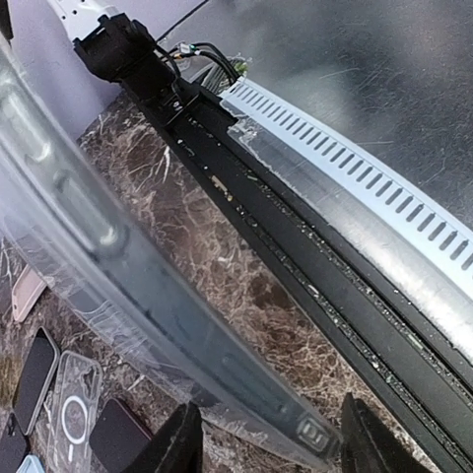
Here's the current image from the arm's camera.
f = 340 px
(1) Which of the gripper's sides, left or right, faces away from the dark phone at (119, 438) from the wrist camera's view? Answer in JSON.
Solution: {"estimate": "right"}
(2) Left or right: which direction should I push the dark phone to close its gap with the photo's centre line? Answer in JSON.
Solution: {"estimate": "right"}
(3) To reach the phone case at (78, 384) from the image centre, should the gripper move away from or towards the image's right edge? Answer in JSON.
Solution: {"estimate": "away from"}
